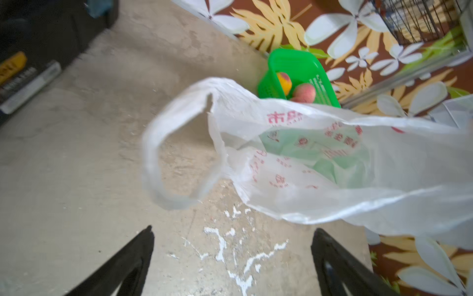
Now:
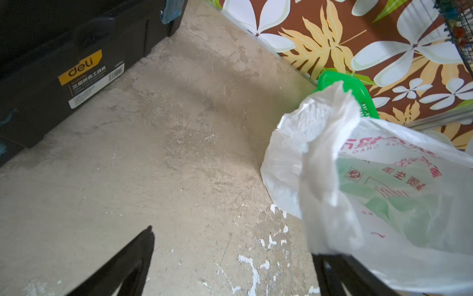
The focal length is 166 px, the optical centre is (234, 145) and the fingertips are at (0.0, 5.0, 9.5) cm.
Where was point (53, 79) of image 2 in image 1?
out of view
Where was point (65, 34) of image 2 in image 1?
out of view
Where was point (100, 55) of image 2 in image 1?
[23, 57]
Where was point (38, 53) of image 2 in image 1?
out of view
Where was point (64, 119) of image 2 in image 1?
[2, 125]
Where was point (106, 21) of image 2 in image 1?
[16, 23]
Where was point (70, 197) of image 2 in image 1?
[22, 198]
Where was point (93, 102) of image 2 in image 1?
[32, 105]
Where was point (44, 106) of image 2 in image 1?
out of view
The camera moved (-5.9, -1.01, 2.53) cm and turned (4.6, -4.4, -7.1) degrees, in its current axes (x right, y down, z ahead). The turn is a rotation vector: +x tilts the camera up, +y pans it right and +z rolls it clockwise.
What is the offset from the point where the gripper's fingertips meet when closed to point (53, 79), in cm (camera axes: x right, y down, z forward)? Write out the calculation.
In image 1: out of view, so can't triangulate
Depth by eye ≈ 14.5 cm
Right of the camera ≈ -15.9 cm
Down from the camera ≈ -5.4 cm
From the fingertips = (right, down, depth) − fingertips = (-15.9, -5.4, 14.5) − (0.0, 5.0, 9.5) = (-15.9, -10.4, 5.0) cm
Between the fingers? no
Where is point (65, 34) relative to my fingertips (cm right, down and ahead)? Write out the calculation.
In image 1: out of view, so can't triangulate
Depth by eye ≈ 13.4 cm
Right of the camera ≈ -13.7 cm
Down from the camera ≈ -8.4 cm
From the fingertips = (right, down, depth) − fingertips = (-13.7, -8.4, 13.4) − (0.0, 5.0, 9.5) = (-13.7, -13.4, 3.9) cm
Between the fingers? no
